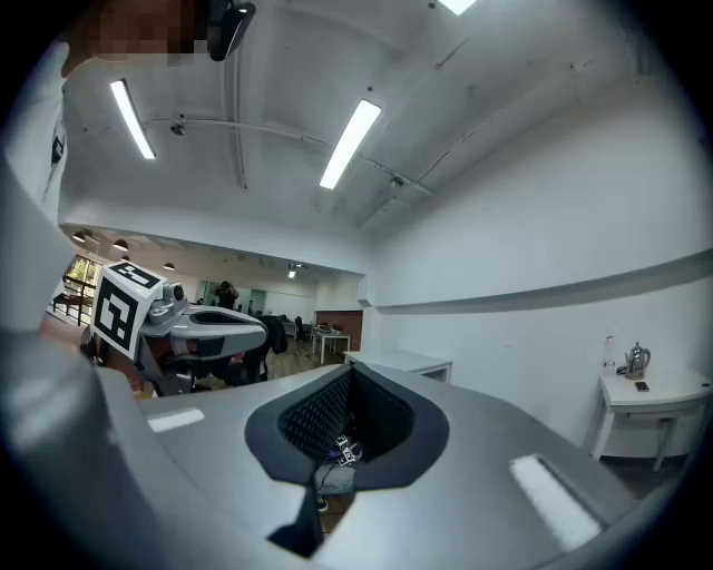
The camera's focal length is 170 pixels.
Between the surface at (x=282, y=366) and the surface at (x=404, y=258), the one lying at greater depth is the surface at (x=282, y=366).
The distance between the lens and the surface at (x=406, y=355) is 2.13m.
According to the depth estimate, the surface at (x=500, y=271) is 1.31m from the camera.
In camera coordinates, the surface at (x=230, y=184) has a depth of 2.50m.
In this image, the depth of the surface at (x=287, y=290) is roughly 5.45m.
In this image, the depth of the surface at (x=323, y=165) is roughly 2.17m.
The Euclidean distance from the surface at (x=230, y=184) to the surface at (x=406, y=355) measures 4.23m.
